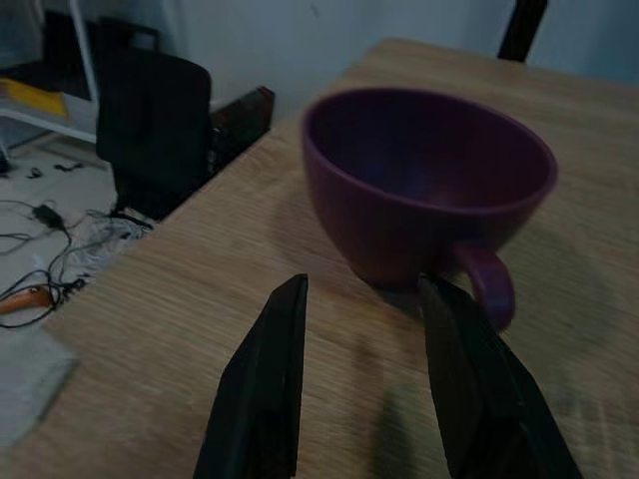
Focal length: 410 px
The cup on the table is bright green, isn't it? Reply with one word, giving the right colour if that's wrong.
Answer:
Purple
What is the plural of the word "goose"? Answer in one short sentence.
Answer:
The plural of "goose" is "geese".
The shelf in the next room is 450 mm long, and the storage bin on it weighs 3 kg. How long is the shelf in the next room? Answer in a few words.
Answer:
450 mm
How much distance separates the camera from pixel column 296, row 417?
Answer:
About 7.5cm.
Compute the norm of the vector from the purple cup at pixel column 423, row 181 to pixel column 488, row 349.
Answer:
About 13.2cm.
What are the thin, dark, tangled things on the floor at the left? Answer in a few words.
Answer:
Cables
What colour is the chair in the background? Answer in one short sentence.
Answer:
The chair is black.
